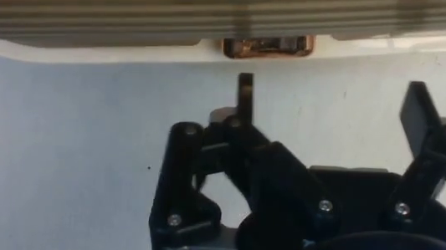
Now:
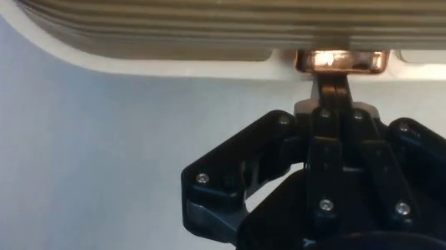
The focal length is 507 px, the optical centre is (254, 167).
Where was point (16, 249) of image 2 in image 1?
out of view
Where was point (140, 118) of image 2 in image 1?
[94, 95]
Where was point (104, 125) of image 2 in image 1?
[57, 105]
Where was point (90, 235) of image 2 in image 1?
[56, 218]
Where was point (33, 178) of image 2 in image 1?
out of view
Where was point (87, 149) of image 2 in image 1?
[43, 130]
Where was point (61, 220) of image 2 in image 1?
[24, 204]
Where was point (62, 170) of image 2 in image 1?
[19, 153]
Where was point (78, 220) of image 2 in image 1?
[41, 203]
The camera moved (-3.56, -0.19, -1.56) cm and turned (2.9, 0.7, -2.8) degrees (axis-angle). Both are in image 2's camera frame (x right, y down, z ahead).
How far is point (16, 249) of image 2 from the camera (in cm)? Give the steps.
Match in image 1: out of view, so can't triangulate
Estimated depth ≈ 47.1 cm
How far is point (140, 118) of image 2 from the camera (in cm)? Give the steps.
Match in image 1: (94, 95)
Lens distortion: small
Corrected for the turn = (94, 95) rotated by (-2.9, -0.7, 2.8) degrees = (91, 113)
Parallax in x = 91 − 140 = -49 px
Pixels from centre = 91 − 254 = -163 px
Depth = (focal length × move right − pixels from centre × move ahead) ÷ parallax = (507 × (-3.56) − (-163) × (-1.56)) ÷ (-49) = (-1804.92 − 254.28) ÷ (-49) = -2059.2 ÷ (-49) = 42.0 cm
